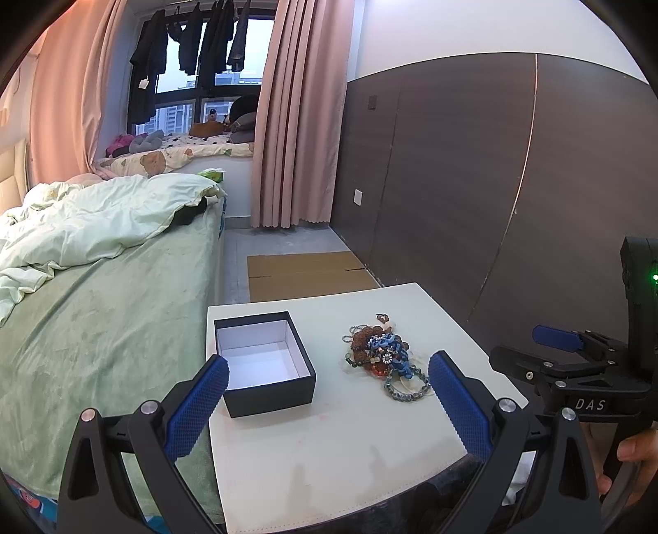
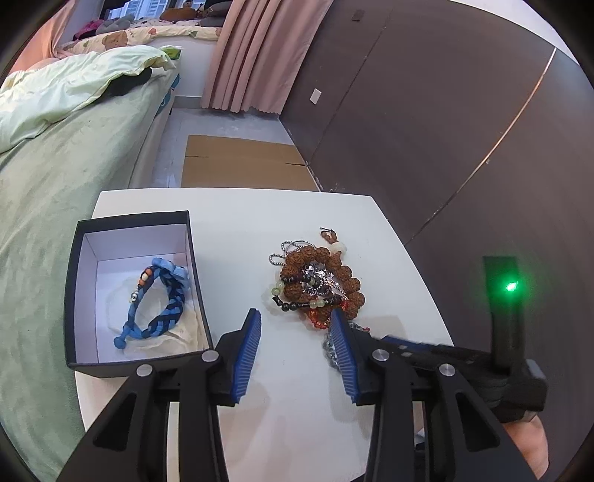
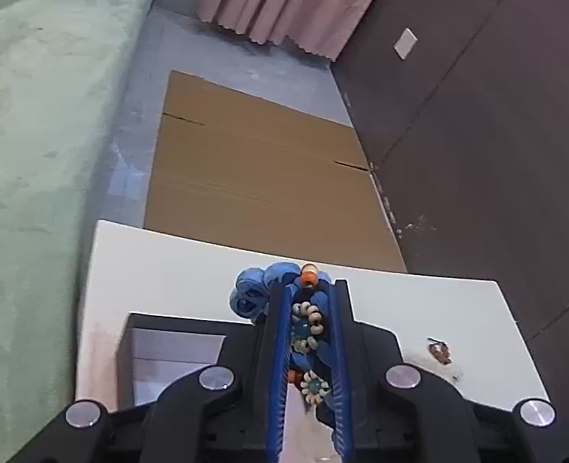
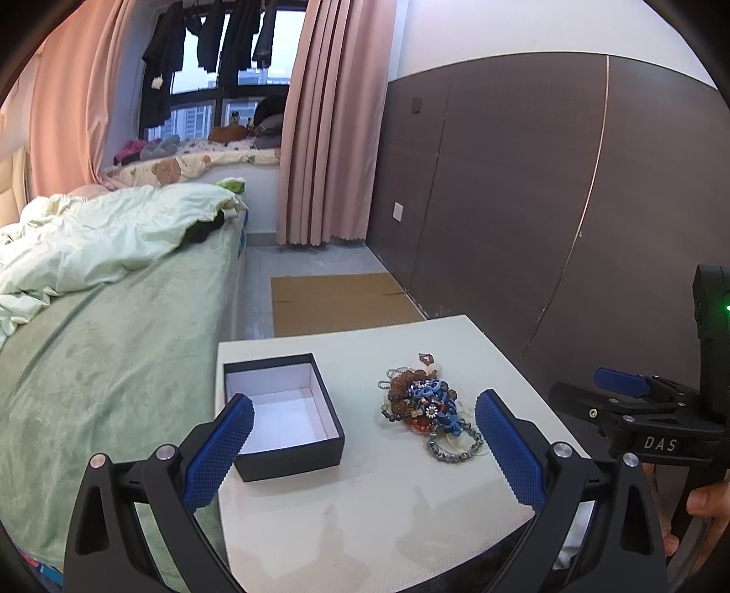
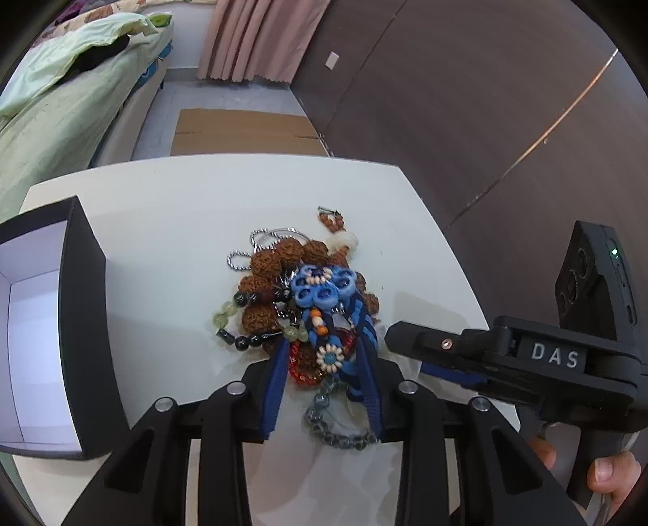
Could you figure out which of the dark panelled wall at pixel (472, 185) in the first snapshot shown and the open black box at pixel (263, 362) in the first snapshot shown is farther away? The dark panelled wall.
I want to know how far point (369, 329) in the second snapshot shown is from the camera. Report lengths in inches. About 9 inches.
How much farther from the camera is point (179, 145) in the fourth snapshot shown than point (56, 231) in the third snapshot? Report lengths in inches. 52 inches.
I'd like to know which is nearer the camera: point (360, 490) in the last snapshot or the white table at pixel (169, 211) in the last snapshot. Point (360, 490) in the last snapshot.
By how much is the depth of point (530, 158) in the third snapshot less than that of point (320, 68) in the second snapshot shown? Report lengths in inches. 8 inches.
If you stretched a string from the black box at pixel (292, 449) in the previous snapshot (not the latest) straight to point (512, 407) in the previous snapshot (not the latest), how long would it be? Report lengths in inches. About 12 inches.
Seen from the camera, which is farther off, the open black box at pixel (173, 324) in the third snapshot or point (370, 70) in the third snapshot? Point (370, 70) in the third snapshot.
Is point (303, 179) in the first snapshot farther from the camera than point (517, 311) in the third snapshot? Yep.
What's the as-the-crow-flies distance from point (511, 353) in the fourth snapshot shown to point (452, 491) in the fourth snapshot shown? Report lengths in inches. About 28 inches.
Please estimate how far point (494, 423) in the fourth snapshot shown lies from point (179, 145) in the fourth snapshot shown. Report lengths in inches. About 104 inches.
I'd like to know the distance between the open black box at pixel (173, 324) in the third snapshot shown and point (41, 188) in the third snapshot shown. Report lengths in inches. About 7 inches.
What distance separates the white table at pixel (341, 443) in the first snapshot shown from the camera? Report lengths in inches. About 10 inches.
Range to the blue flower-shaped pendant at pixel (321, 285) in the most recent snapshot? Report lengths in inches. About 6 inches.
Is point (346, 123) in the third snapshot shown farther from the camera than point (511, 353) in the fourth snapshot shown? Yep.
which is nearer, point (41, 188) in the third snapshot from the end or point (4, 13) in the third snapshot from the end Point (41, 188) in the third snapshot from the end.
